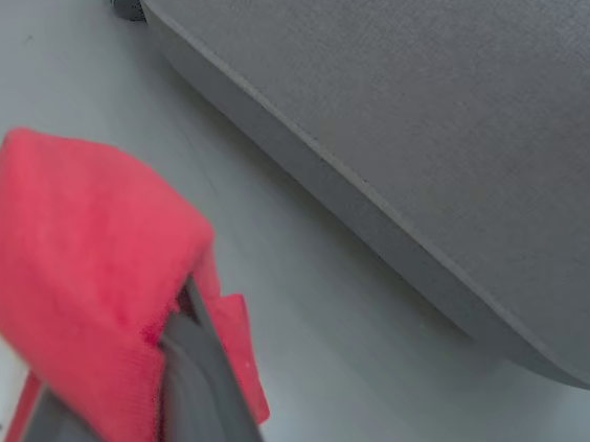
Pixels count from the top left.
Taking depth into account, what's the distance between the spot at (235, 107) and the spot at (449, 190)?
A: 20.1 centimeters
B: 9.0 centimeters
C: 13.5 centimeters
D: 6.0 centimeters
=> A
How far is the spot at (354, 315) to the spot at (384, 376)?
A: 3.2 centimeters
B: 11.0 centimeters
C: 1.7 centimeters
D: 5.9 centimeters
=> D
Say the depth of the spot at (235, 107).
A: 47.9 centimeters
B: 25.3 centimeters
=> A
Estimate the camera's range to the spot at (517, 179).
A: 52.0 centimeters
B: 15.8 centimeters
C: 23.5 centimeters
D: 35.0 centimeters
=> D
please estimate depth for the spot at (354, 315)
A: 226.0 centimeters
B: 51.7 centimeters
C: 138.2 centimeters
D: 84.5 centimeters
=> B
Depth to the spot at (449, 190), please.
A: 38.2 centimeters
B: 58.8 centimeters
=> A
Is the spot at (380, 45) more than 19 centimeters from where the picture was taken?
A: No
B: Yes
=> B
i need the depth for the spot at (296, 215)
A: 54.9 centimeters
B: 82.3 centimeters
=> A
